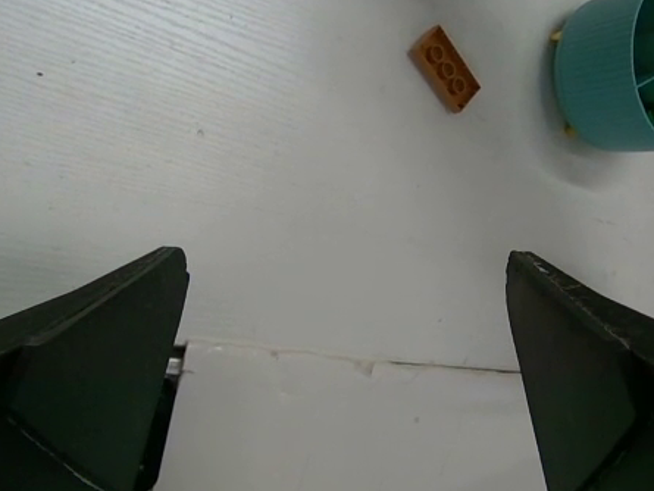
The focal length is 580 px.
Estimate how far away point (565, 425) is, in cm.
10.6
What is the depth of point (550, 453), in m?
0.11
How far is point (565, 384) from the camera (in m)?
0.11
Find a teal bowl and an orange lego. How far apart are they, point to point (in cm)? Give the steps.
Teal bowl: at (634, 88), depth ≈ 45.0 cm
Orange lego: at (435, 56), depth ≈ 45.6 cm
Offset across the image ≈ 15.8 cm
Depth offset = 45.6 − 45.0 = 0.6 cm
Straight-line distance = √(offset across the image² + depth offset²) = √(15.8² + 0.6²) = 15.8 cm
